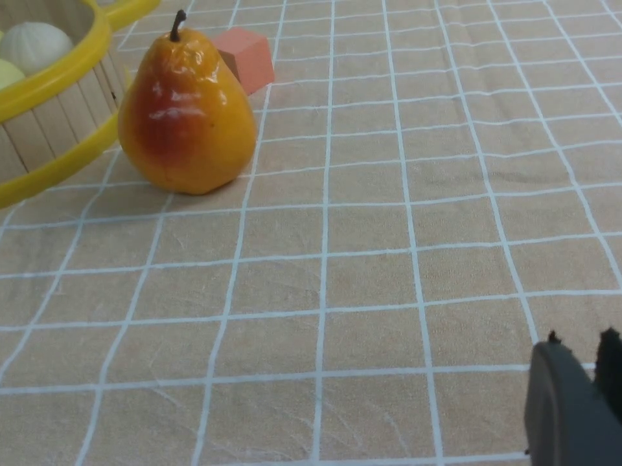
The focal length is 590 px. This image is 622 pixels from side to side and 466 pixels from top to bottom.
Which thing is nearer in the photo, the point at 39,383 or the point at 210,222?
the point at 39,383

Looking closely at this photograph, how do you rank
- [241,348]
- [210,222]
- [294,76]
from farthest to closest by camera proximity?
[294,76] > [210,222] > [241,348]

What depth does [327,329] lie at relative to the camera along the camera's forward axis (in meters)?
0.279

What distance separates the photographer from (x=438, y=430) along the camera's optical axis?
0.232m

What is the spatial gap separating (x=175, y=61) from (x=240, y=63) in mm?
118

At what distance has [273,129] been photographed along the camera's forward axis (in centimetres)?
42.0

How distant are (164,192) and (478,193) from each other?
0.195m

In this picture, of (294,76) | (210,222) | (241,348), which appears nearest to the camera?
(241,348)

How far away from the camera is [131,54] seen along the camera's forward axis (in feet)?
1.764

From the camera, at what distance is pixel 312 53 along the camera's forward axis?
502 millimetres

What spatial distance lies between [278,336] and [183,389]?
1.92 inches

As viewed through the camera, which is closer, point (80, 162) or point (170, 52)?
point (170, 52)

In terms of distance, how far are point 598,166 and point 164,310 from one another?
25.8 centimetres

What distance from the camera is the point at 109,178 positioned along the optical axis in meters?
0.401

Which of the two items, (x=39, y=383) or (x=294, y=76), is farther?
(x=294, y=76)

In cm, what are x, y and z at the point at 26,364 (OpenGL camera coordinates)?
(-13.5, -6.3, -29.0)

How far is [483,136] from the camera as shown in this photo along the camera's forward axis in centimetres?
37.8

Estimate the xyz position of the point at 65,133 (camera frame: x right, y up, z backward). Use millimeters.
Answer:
(-160, 65, -397)

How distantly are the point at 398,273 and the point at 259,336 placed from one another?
77 mm

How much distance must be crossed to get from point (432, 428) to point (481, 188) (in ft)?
0.519

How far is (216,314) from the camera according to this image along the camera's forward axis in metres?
0.297

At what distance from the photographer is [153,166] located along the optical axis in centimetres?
34.1

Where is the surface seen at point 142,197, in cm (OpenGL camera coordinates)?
(-10.6, 2.3, -38.1)
